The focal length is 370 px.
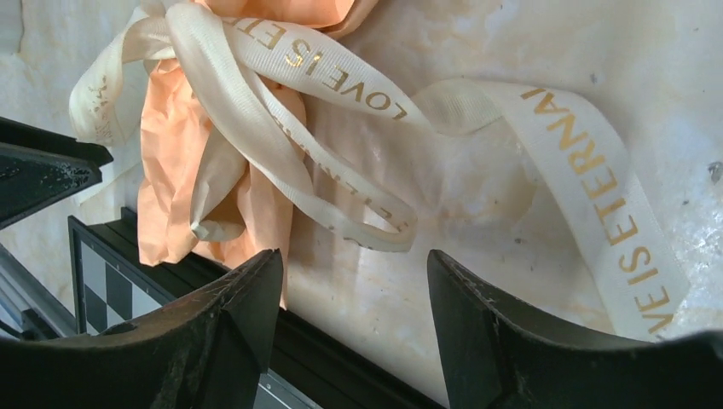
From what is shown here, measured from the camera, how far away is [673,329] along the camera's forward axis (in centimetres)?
12.0

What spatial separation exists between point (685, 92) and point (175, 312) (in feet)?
0.501

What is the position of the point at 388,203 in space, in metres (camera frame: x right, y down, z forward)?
(0.011, -0.002, 0.147)

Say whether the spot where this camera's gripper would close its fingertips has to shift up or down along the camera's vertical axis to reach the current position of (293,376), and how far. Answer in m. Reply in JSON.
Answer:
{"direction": "down", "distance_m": 0.060}

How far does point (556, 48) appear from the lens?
0.124m

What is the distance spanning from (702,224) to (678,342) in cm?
10.5

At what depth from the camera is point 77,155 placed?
0.845 ft

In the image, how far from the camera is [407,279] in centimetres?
17.1

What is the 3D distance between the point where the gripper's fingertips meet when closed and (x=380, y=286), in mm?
38

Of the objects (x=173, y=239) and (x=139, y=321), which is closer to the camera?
(x=139, y=321)

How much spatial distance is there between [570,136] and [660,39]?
3.6 cm

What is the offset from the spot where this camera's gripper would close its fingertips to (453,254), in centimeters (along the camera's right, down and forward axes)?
(4.3, 0.0, 0.8)

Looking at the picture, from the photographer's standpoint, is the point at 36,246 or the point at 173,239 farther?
the point at 36,246

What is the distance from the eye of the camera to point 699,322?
0.116 m

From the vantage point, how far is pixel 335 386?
0.173 metres

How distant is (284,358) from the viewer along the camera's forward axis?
0.602 feet

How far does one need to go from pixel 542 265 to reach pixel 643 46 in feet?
0.256

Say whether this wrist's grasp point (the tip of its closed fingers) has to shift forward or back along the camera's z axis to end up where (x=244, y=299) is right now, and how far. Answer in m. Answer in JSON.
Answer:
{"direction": "back", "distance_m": 0.050}

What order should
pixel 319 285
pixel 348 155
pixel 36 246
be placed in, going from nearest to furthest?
pixel 348 155
pixel 319 285
pixel 36 246

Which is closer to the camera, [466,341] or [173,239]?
[466,341]

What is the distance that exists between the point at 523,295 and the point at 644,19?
0.100m

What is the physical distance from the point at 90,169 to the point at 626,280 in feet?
0.898

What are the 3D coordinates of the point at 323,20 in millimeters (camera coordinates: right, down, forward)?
(-13, -65, 128)

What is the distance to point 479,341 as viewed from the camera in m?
0.085

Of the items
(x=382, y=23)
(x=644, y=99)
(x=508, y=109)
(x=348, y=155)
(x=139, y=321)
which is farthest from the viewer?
(x=348, y=155)

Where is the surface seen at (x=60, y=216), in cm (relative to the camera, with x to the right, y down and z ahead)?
(-31.5, 1.0, 38.0)

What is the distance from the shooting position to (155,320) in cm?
7.9
